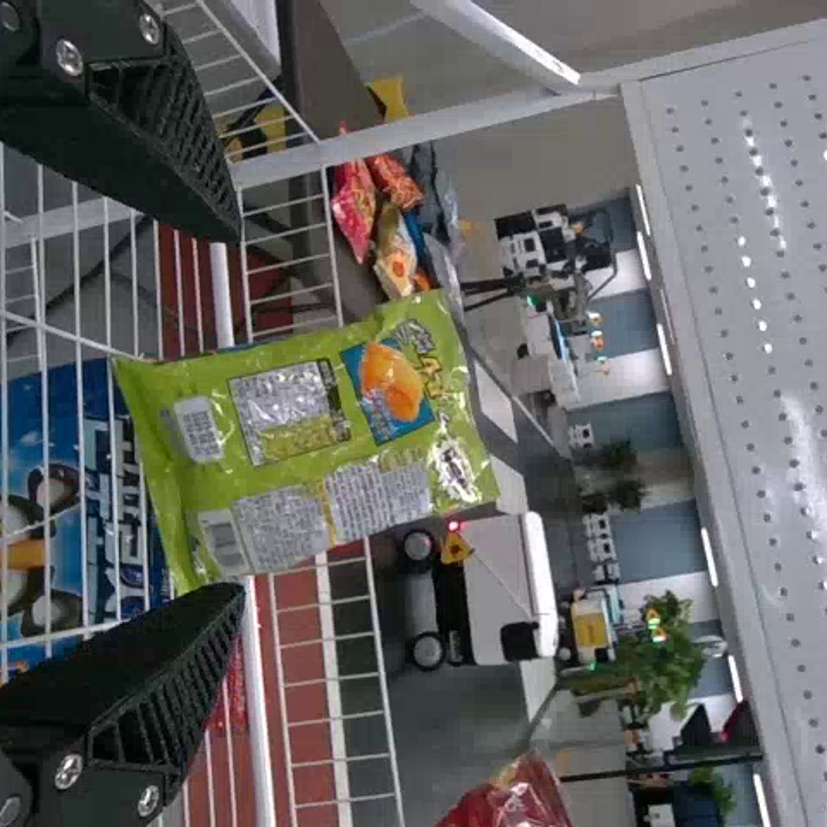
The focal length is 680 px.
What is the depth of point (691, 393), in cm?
46.3
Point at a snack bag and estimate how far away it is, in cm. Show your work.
Pixel: (304, 443)
Opposite edges: (146, 476), (467, 396)
Size in the image = sqrt((467 - 146)^2 + (476 - 396)^2) = 331 px
True size: about 21.3 cm
Distance = focal length * true size / size in the image = 680 * 21.3 / 331 = 43.8 cm
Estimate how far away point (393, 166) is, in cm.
157.1
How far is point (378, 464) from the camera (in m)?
0.45
